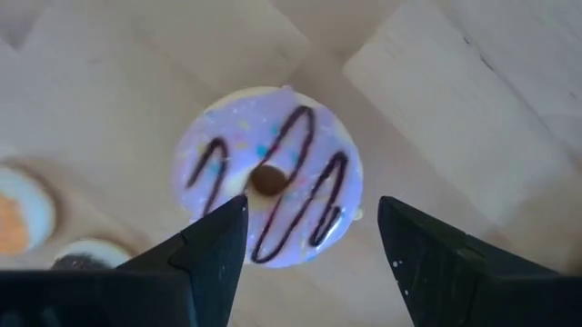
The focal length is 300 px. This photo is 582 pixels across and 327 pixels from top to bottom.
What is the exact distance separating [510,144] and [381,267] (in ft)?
0.293

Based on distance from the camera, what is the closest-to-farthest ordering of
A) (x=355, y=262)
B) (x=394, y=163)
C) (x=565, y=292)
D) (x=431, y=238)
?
1. (x=565, y=292)
2. (x=431, y=238)
3. (x=394, y=163)
4. (x=355, y=262)

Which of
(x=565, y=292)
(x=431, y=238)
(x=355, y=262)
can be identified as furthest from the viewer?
(x=355, y=262)

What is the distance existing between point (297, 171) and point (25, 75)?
0.458ft

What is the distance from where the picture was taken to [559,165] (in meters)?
0.139

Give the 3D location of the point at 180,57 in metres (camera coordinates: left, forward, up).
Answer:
(0.050, 0.133, 0.047)

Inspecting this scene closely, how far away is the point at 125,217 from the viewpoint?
0.164 m

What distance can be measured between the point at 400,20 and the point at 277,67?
55 millimetres

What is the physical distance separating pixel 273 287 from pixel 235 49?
0.434ft

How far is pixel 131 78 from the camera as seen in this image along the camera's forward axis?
0.451ft

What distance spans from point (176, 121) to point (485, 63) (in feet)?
0.466

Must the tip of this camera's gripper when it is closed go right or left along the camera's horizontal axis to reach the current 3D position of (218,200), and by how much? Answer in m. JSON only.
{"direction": "left", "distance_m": 0.041}

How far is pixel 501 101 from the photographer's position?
13.1 centimetres

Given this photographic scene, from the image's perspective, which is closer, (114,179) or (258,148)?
(258,148)

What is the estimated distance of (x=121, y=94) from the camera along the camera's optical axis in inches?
5.52

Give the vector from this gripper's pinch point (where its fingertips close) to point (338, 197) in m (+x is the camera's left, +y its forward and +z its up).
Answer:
(-0.009, 0.010, 0.004)

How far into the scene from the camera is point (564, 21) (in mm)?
119

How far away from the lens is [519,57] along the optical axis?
12.4cm

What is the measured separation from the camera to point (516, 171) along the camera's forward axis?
0.141 m

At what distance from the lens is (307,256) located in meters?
0.128

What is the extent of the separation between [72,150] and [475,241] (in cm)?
18.0

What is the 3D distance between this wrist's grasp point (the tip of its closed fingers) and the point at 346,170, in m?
0.020

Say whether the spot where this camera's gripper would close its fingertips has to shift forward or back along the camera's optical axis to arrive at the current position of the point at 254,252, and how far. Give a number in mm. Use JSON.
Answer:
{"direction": "forward", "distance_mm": 20}

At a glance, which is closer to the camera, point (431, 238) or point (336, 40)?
point (431, 238)

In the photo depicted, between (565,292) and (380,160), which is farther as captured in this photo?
(380,160)

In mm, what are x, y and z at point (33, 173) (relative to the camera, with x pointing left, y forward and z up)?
(139, 158, -7)

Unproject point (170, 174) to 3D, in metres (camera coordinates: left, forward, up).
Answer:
(0.063, 0.153, -0.007)
